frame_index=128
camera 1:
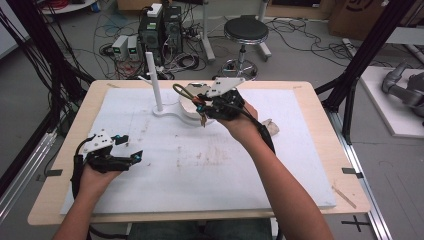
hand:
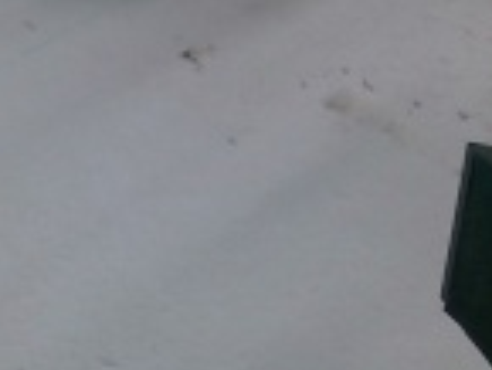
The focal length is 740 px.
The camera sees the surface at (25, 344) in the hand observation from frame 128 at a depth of 6 inches.
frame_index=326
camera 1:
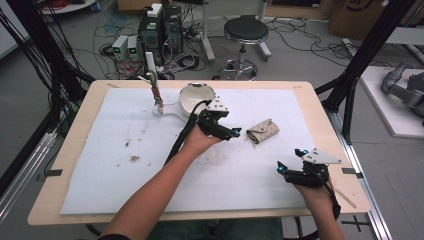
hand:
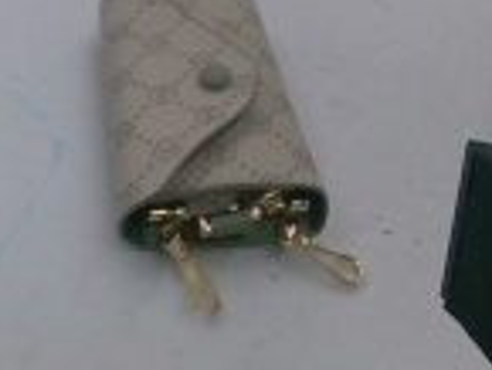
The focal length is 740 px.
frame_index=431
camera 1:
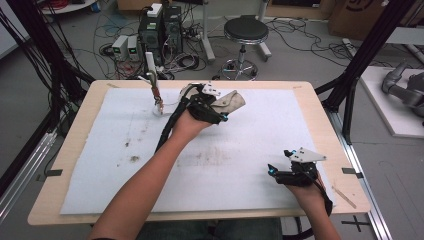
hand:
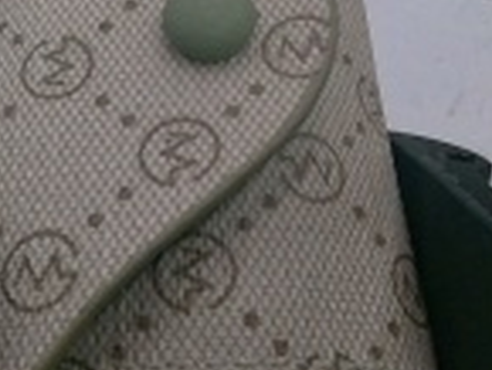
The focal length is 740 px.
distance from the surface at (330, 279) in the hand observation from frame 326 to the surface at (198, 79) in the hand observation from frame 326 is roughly 3 inches
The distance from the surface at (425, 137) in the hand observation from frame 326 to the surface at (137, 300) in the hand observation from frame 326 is 5 inches.
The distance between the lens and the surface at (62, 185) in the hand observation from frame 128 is 8 inches.
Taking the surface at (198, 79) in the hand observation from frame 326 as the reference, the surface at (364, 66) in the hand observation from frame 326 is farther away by 3 inches.
